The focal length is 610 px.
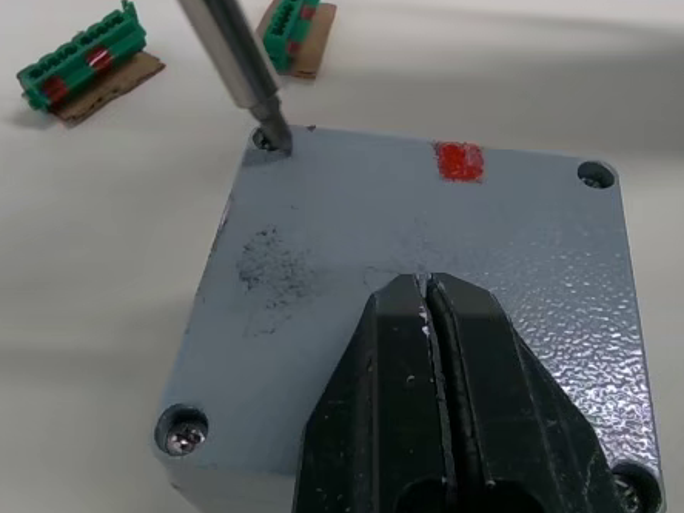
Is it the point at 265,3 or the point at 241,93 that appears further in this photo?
the point at 265,3

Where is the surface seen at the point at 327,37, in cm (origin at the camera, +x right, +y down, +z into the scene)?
(-0.5, -7.8, 21.6)

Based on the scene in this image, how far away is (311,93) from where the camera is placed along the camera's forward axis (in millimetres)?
202

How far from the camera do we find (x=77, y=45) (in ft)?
0.625

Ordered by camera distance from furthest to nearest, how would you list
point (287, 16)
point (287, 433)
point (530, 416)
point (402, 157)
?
point (287, 16)
point (402, 157)
point (287, 433)
point (530, 416)

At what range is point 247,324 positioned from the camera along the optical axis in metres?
0.100

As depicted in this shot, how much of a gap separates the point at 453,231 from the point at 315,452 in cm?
5.9

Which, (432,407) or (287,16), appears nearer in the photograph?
(432,407)

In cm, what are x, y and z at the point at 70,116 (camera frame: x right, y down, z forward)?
(-8.5, -4.4, 19.1)

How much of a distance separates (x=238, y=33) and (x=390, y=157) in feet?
0.132

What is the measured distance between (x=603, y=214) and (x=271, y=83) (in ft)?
0.219

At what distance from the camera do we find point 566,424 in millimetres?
63

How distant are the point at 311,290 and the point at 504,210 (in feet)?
0.132

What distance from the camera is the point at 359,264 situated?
0.106m

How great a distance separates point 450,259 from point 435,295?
0.51 inches

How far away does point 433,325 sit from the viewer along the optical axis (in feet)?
0.291

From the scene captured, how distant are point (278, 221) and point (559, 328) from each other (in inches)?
2.05

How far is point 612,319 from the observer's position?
4.00 inches

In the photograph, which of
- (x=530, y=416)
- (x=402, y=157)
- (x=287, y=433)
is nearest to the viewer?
(x=530, y=416)

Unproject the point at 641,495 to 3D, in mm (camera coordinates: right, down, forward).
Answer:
(41, 32, 81)

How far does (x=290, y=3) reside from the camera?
8.08 inches

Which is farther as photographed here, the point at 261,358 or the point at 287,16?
the point at 287,16

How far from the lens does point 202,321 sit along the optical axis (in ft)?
0.327
